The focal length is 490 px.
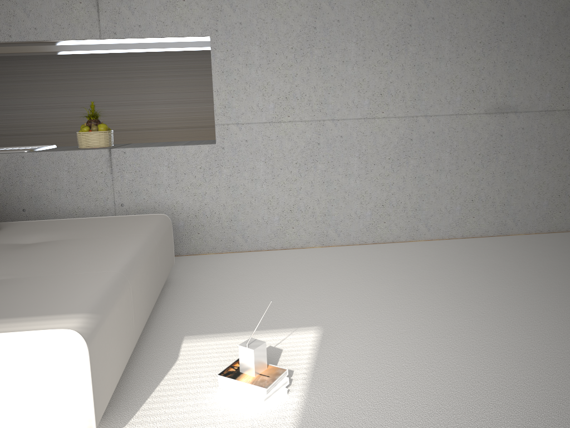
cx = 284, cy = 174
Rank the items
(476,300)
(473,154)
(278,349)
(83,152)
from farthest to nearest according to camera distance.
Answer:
(473,154)
(83,152)
(476,300)
(278,349)

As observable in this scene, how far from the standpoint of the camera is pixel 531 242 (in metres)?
4.50

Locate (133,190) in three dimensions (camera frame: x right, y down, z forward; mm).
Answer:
(-1369, 147, 4440)

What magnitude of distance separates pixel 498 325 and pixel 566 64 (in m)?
2.99

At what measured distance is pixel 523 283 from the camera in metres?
3.49

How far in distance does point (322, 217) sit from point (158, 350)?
2260mm

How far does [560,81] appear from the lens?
466 centimetres

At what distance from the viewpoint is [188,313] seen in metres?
3.19

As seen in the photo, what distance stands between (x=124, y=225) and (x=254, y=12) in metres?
2.17

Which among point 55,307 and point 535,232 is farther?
point 535,232

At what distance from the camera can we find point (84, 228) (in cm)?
344

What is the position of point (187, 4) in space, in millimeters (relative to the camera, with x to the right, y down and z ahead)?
(-847, -1485, 4293)

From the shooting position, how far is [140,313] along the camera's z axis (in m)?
2.64

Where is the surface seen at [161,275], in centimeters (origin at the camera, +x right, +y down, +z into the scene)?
(-83, 67, 330)

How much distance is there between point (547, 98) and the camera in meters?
4.66

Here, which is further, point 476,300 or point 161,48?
point 161,48

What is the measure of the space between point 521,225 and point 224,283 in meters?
2.98

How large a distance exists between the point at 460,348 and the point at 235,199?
2.47 m

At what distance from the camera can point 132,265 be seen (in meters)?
2.61

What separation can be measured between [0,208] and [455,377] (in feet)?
13.0

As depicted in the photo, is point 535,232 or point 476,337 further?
point 535,232

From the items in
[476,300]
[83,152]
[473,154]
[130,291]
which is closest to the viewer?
[130,291]

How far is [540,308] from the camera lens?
305 centimetres
